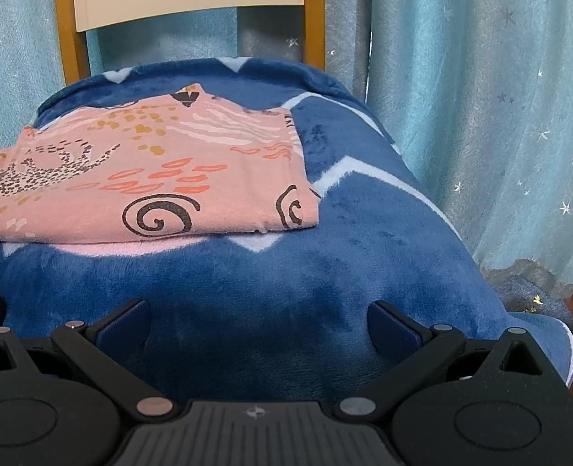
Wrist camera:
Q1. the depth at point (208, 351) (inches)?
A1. I'd estimate 4.9 in.

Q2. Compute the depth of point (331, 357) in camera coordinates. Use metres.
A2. Approximately 0.127 m.

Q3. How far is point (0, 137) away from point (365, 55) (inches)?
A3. About 23.5 in, straight-line.

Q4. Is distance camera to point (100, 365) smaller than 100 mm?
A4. yes

